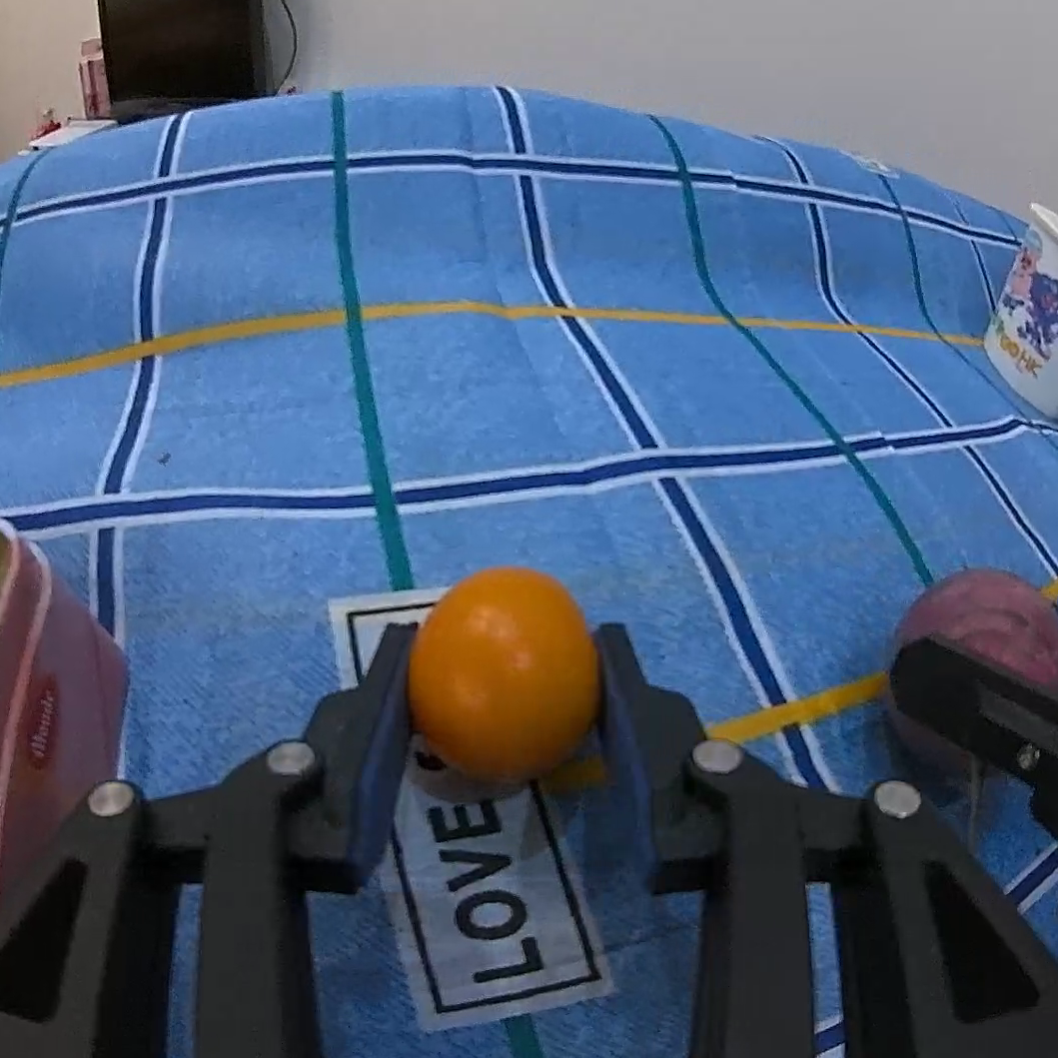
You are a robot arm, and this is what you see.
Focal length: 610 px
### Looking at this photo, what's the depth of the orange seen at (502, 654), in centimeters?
About 9.6 cm

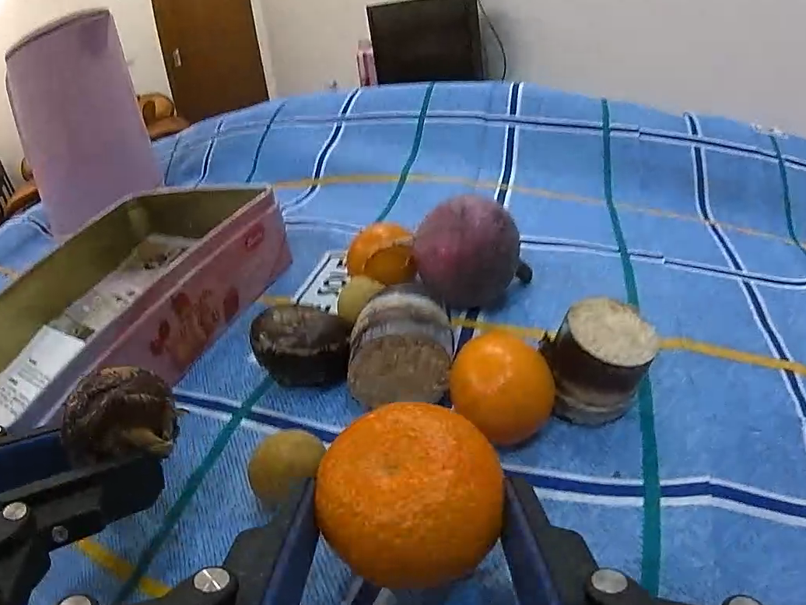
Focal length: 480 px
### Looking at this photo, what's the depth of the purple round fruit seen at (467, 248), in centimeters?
About 19.8 cm

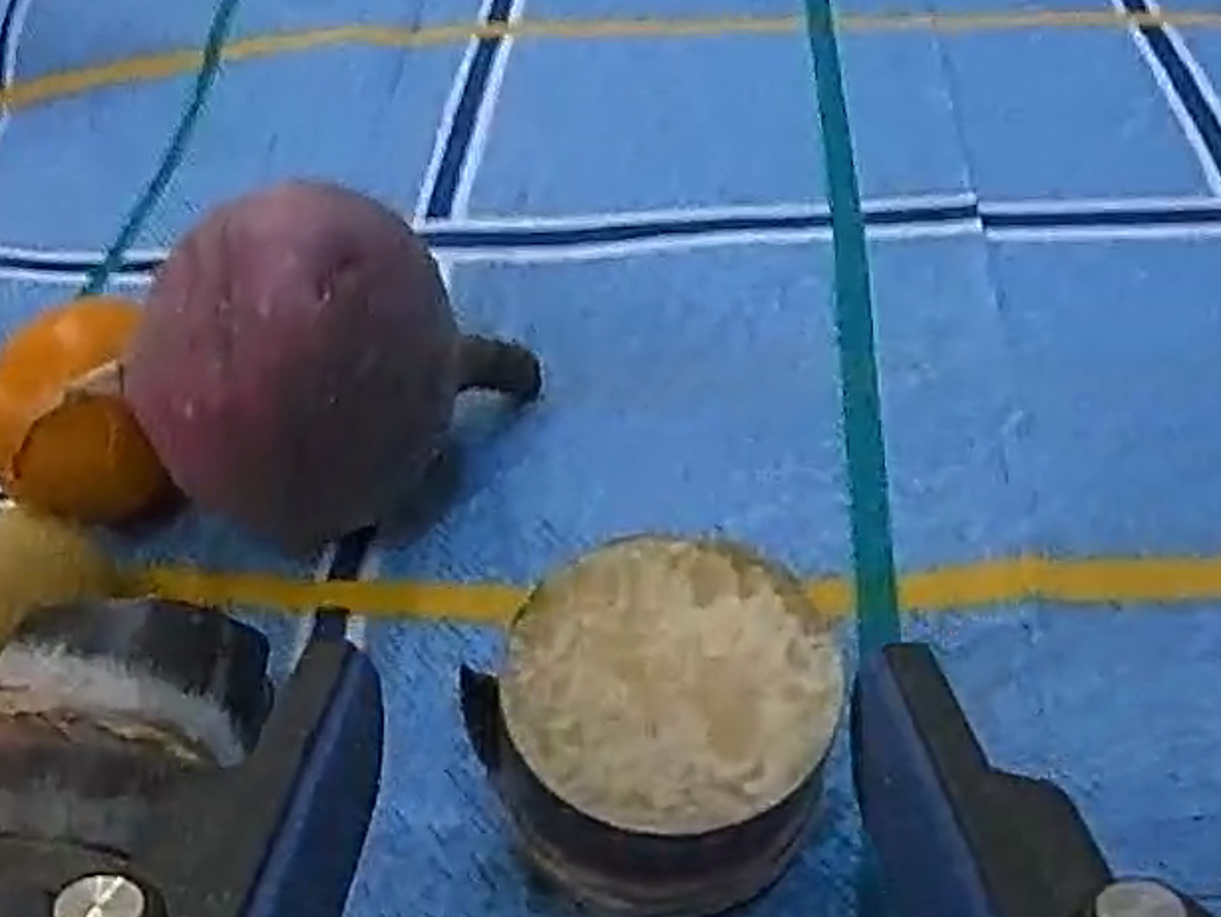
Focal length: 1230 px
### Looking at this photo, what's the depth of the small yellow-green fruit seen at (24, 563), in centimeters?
About 16.1 cm

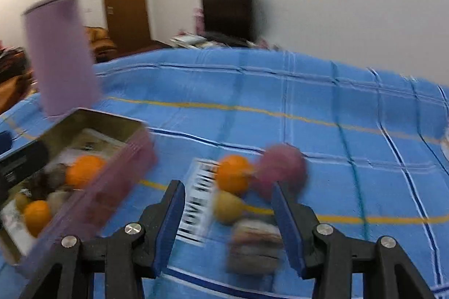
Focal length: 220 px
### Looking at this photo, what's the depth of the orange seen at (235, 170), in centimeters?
About 18.8 cm

